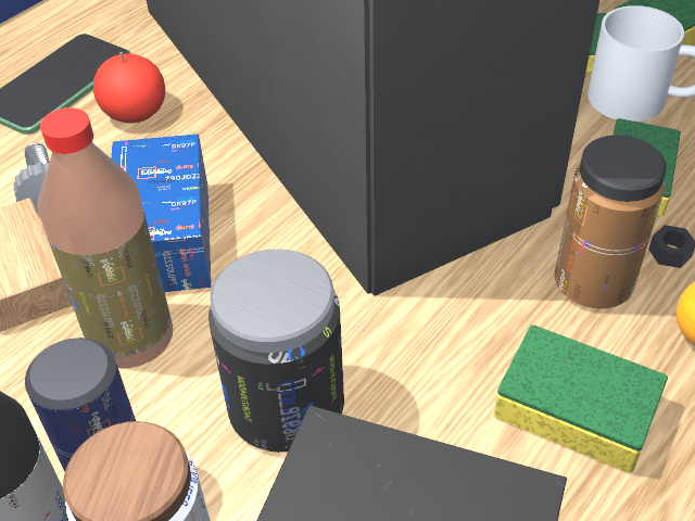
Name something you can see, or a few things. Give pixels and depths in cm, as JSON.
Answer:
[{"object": "sponge", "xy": [580, 397], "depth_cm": 65.8}, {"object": "phone", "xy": [49, 84], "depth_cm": 97.0}, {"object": "jar", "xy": [609, 220], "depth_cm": 68.2}]

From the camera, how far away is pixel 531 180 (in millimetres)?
782

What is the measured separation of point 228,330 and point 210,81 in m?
0.43

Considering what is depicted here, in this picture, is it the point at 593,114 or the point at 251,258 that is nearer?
the point at 251,258

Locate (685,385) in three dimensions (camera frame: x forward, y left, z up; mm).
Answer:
(706, -258, -96)

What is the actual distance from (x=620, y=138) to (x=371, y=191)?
7.53 inches

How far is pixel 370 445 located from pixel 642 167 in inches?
11.33

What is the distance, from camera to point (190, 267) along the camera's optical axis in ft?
2.51

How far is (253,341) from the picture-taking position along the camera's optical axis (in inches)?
22.99

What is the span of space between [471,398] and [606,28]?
0.43 metres

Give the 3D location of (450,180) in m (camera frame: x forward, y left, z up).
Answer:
(0.726, -0.080, 0.062)

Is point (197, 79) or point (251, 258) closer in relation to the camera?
point (251, 258)

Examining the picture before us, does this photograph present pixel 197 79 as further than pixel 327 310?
Yes

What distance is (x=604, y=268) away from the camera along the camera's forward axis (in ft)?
2.35

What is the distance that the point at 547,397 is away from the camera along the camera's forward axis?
659 mm

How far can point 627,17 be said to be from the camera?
92.1cm

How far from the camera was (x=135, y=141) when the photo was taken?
2.693ft

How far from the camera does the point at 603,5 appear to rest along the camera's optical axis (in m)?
1.07
